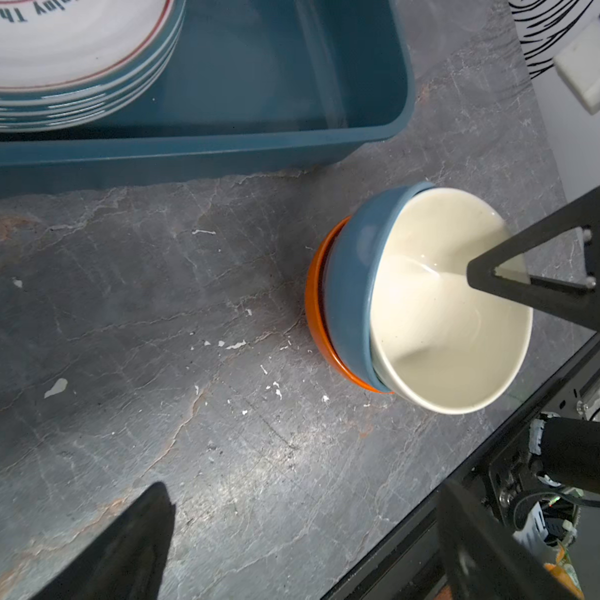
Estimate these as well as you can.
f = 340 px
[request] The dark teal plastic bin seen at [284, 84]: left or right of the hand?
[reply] left
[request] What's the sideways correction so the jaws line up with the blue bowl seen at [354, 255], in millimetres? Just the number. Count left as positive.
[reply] -26
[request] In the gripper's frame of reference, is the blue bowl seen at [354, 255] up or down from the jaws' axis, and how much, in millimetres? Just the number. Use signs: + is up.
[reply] 34
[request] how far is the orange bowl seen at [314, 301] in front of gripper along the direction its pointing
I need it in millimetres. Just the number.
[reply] 115
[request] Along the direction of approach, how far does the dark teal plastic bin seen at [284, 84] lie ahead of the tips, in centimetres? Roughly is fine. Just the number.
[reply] 25
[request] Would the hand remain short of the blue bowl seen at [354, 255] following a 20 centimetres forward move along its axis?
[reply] No.
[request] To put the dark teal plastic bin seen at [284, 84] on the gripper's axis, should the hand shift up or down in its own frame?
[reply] up
